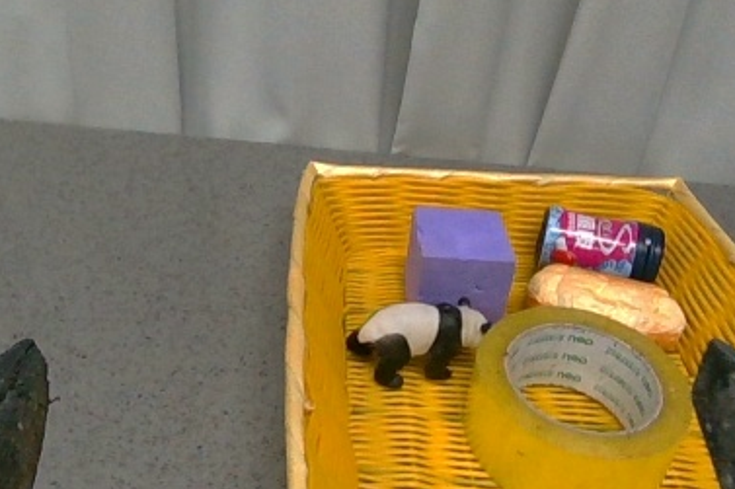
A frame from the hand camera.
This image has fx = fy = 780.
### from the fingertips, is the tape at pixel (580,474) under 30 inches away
Yes

